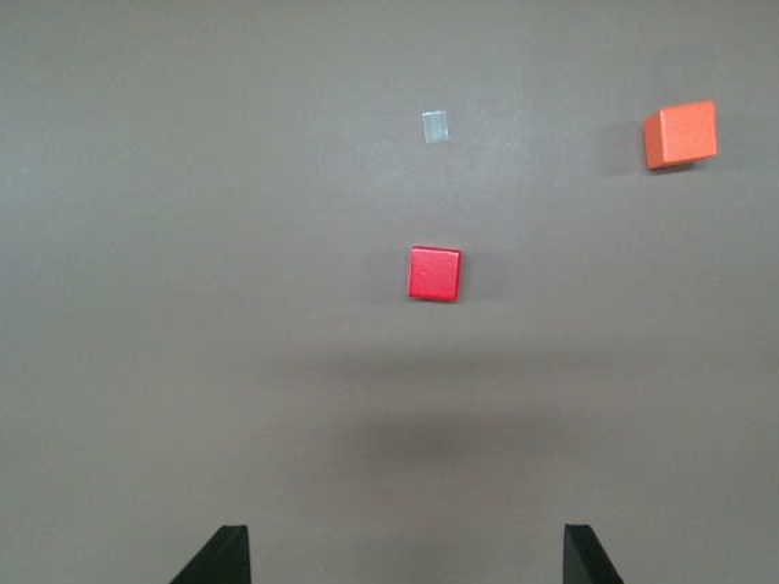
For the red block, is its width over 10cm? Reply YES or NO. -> NO.
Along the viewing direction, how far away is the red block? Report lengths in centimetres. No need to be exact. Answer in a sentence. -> The camera is 54cm from the red block.
